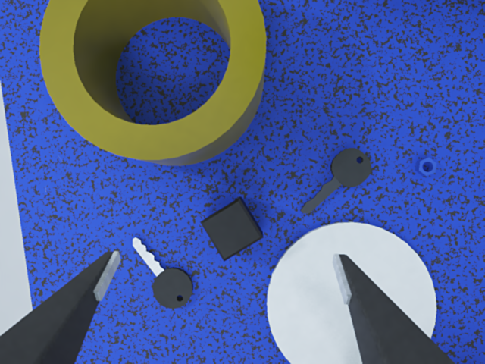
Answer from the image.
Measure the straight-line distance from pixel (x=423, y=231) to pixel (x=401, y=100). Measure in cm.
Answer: 8.0 centimeters
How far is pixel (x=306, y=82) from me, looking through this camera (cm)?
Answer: 20.0 centimeters
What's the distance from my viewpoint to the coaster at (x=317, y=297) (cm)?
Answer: 19.5 centimeters
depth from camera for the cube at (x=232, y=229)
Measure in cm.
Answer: 17.6 centimeters
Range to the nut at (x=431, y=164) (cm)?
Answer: 19.4 centimeters
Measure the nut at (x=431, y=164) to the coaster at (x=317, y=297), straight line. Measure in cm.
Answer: 10.4 centimeters
